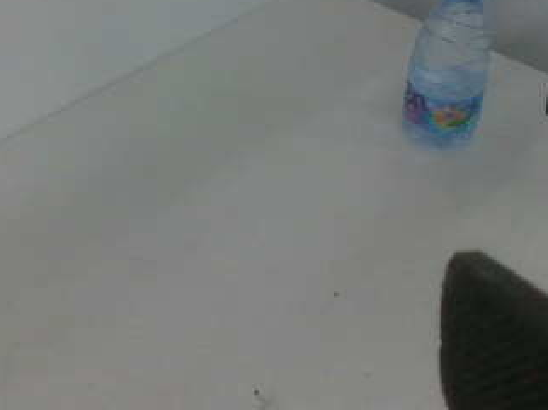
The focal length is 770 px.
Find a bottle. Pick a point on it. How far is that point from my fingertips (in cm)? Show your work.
Where the fingertips would meet: pixel (209, 318), depth: about 11.9 cm
Bottle: pixel (450, 56), depth: about 63.1 cm
Forward = object depth - fingertip depth = 63.1 - 11.9 = 51.2 cm
Right of the fingertips: about 21.3 cm
Down from the fingertips: about -8.1 cm
Distance = sqrt(forward^2 + right^2 + down^2) = sqrt(51.2^2 + 21.3^2 + (-8.1)^2) = 56.0 cm
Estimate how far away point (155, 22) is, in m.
0.830
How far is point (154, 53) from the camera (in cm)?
85.0
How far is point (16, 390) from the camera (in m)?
0.539
